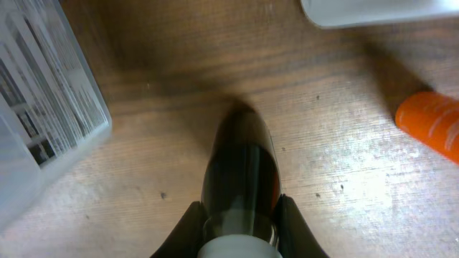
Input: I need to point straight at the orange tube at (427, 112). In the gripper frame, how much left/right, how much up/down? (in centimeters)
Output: right 10.5 cm / up 2.9 cm
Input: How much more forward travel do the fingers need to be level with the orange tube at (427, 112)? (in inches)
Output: ~1.7 in
